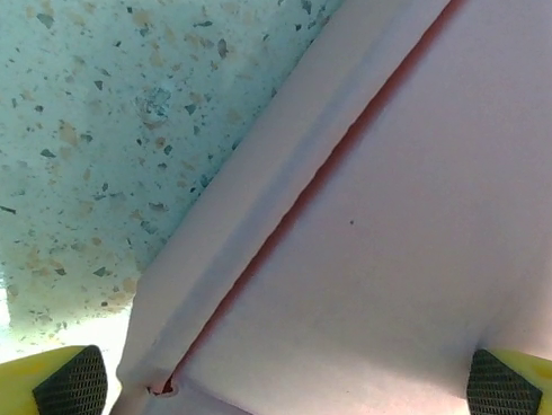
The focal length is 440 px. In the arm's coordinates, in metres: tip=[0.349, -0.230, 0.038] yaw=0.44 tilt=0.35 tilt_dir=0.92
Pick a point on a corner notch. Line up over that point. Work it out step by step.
Corner notch: at (161, 391)
Going straight down, the gripper lands at: (285, 370)
Offset right in the picture: about -0.025 m
Offset up in the picture: about 0.010 m (measured parallel to the ground, though from here the point appears below the landing spot)
Picture right, in the arm's axes = (cos(yaw), sin(yaw)) = (cos(0.44), sin(0.44)) = (0.905, 0.426)
Picture up, in the arm's axes = (-sin(yaw), cos(yaw)) = (-0.426, 0.905)
Move = offset right * picture right + offset up * picture up = -0.025 * (0.905, 0.426) + 0.010 * (-0.426, 0.905) = (-0.027, -0.002) m
Target = tip + move = (0.349, -0.230) + (-0.027, -0.002) = (0.322, -0.232) m
Length of the move = sqrt((-0.027)^2 + (-0.002)^2) = 0.027 m
Already lined up (within 0.02 m)? 0.027 >= 0.02, so no
